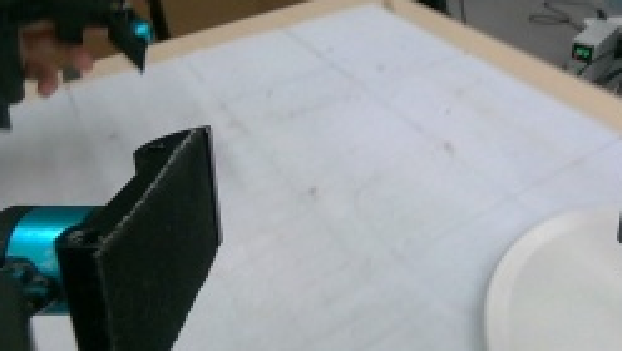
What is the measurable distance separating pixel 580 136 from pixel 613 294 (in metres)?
0.177

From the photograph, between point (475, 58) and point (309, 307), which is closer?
point (309, 307)

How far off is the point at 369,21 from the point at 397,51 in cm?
9.4

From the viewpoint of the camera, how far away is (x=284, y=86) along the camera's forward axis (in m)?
0.549

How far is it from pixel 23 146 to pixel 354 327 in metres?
0.362

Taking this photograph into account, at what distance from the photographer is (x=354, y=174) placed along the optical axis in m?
0.425

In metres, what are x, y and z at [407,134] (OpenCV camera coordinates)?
(0.083, -0.036, 0.460)

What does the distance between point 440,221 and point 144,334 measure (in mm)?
316

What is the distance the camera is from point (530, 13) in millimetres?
2155

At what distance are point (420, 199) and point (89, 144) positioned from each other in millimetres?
300

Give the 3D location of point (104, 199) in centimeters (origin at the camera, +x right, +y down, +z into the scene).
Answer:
(-15.7, 1.7, 43.7)

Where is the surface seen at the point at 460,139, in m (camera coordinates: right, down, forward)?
(0.125, -0.030, 0.445)

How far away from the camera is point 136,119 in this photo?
1.736 ft

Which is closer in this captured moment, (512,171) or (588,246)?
(588,246)

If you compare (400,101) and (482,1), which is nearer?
(400,101)

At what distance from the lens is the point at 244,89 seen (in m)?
0.554

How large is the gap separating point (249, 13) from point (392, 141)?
1762mm

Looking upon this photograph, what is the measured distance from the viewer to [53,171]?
47.4cm

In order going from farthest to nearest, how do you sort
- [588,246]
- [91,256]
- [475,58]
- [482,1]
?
[482,1] > [475,58] > [588,246] > [91,256]

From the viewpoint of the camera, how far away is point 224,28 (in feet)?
2.370

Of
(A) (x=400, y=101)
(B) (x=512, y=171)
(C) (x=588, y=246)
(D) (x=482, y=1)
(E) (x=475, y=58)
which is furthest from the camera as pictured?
(D) (x=482, y=1)

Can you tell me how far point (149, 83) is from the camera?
0.583m

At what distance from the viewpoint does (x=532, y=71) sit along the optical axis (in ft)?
1.785
